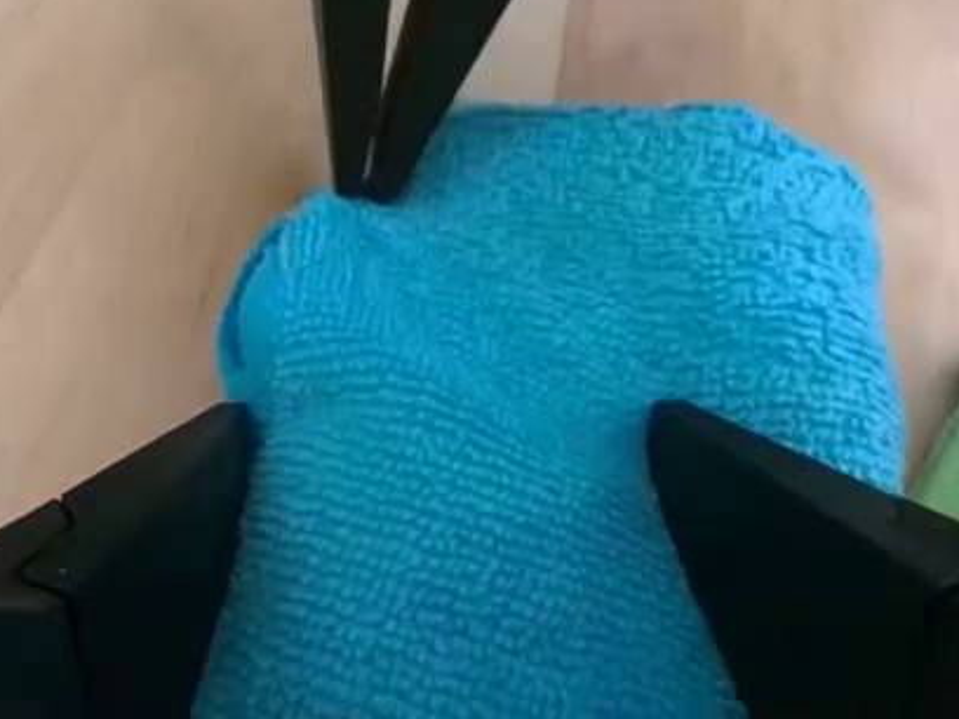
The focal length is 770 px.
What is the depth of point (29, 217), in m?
0.142
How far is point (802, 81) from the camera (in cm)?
18.2
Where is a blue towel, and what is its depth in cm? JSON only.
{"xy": [619, 259], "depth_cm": 11.9}
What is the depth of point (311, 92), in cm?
16.6
